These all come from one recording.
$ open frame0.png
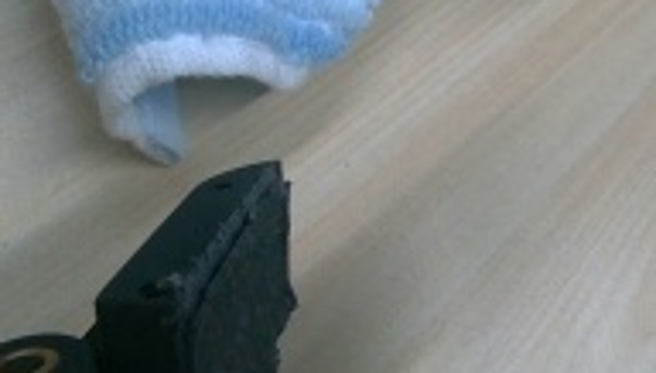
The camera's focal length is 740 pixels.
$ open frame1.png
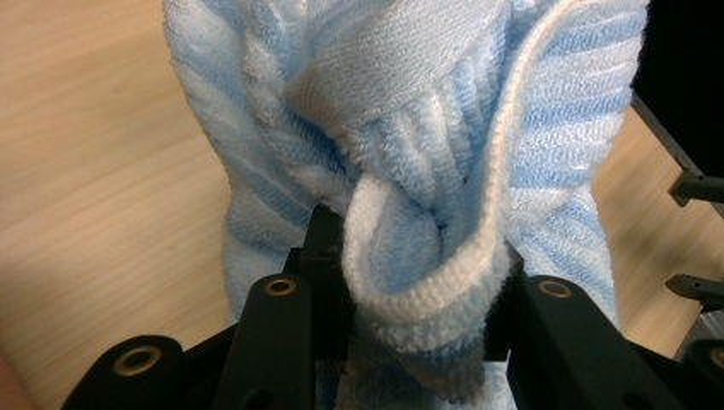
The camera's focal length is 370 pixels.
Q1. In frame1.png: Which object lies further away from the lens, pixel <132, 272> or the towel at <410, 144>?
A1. pixel <132, 272>

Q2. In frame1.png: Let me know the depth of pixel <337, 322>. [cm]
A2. 7.6

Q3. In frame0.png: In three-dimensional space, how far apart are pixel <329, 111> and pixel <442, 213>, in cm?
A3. 3.2

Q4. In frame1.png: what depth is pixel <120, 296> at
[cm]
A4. 21.8

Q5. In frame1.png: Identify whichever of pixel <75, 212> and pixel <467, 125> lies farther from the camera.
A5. pixel <75, 212>

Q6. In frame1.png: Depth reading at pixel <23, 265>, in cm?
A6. 20.9

